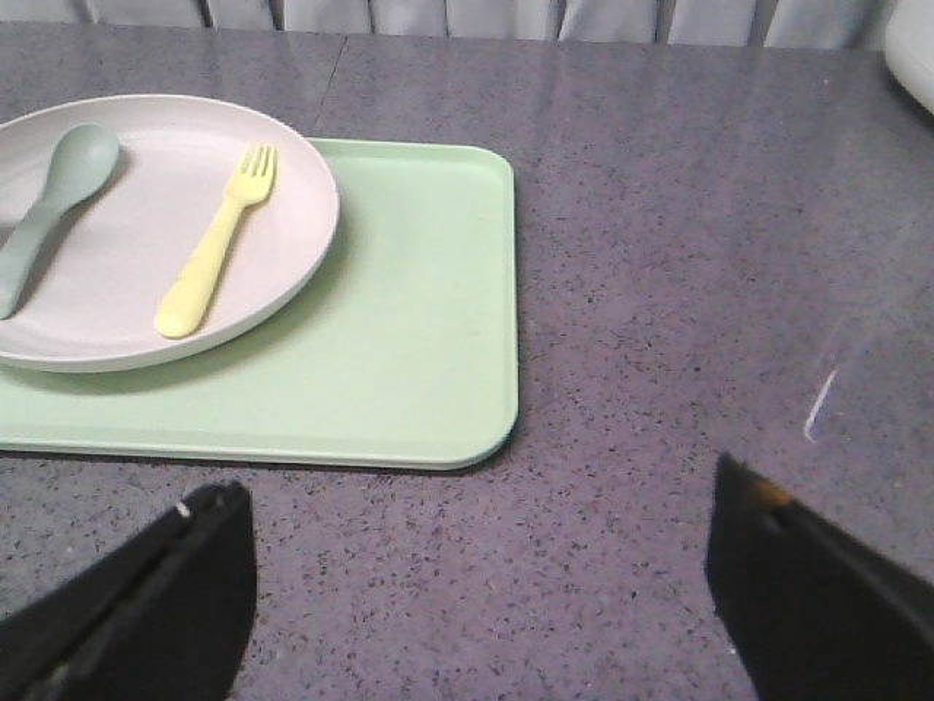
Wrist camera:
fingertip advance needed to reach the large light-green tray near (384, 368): 228mm
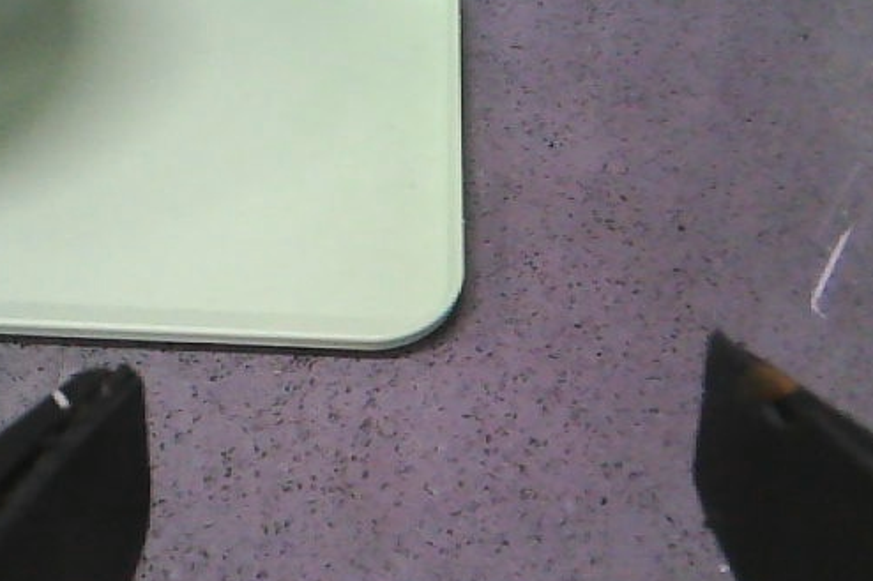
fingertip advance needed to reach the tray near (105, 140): 273mm
